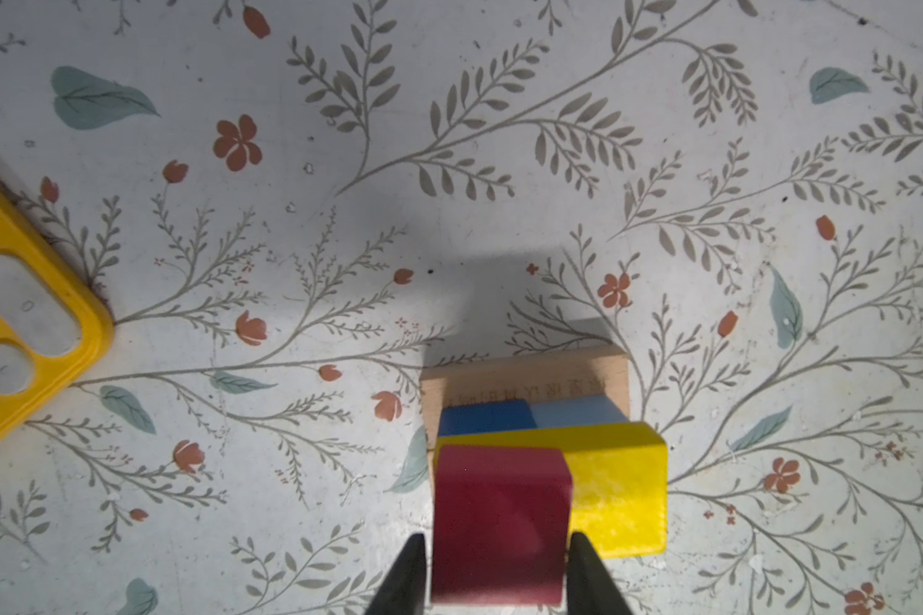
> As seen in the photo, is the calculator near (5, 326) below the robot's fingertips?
no
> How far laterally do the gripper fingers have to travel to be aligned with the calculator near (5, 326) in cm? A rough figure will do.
16 left
